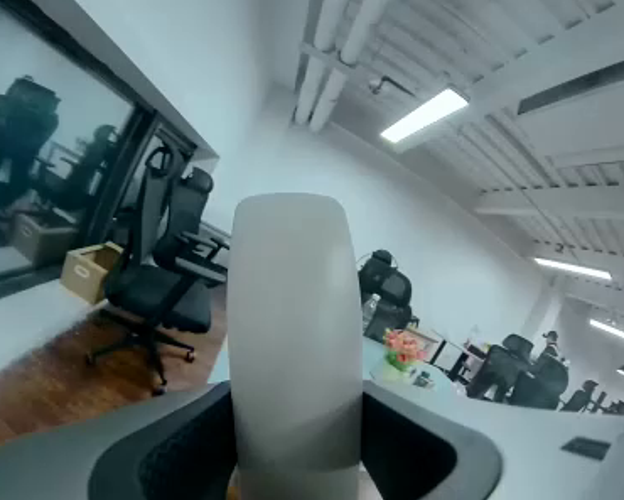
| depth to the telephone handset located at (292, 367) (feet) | 0.3 |
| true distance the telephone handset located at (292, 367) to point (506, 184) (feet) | 14.9 |
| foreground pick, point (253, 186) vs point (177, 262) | point (177, 262) |
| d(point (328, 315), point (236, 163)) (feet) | 11.1 |
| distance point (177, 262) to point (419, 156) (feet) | 12.7 |
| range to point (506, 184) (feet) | 11.0 |
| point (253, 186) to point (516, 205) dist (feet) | 12.4 |
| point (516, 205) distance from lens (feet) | 10.5 |
